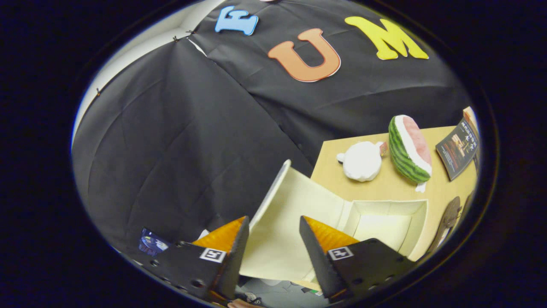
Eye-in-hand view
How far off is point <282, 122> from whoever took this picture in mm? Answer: Somewhere near 902 millimetres.
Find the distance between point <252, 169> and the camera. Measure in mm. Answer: Roughly 842 millimetres from the viewpoint.
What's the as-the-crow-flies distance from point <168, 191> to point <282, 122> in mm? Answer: Just about 881 millimetres.
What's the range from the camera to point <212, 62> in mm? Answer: 603 millimetres from the camera.
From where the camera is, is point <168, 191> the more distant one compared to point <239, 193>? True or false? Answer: false
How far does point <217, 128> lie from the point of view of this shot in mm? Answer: Point <217, 128> sits about 708 millimetres away.
